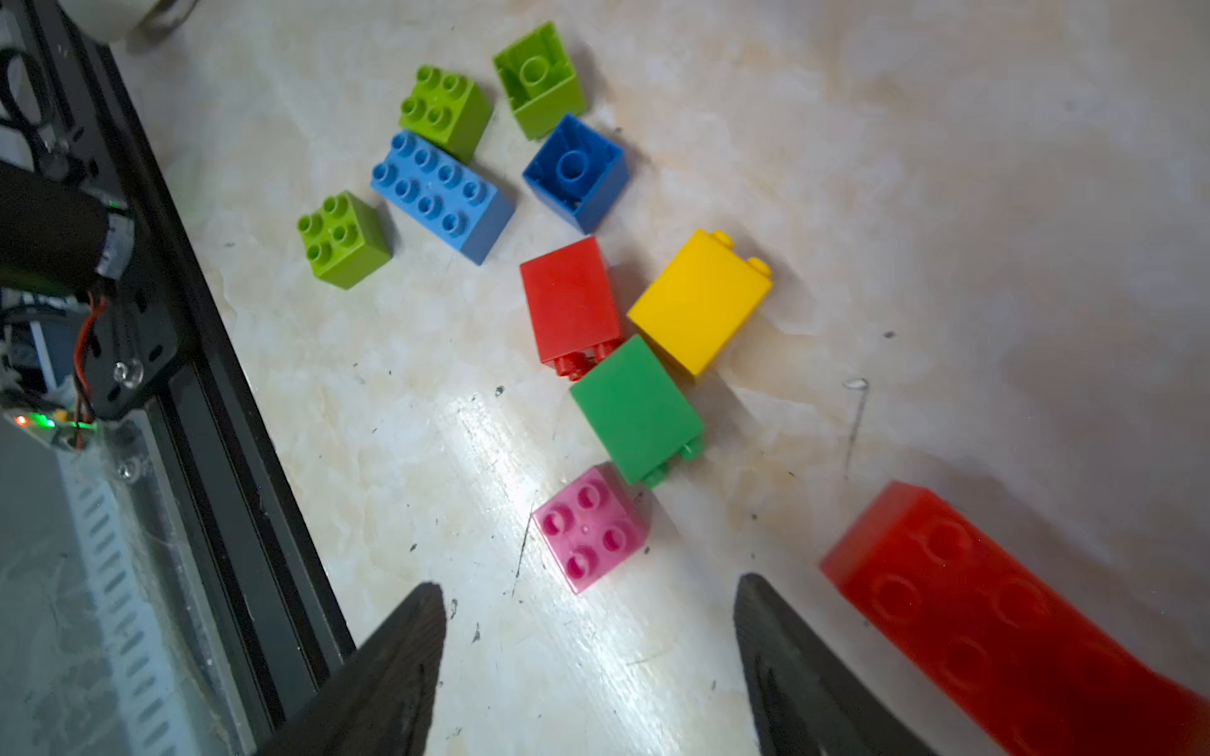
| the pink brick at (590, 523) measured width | 3 cm |
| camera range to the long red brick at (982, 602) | 9 cm |
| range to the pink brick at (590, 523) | 16 cm |
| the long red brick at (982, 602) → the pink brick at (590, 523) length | 11 cm |
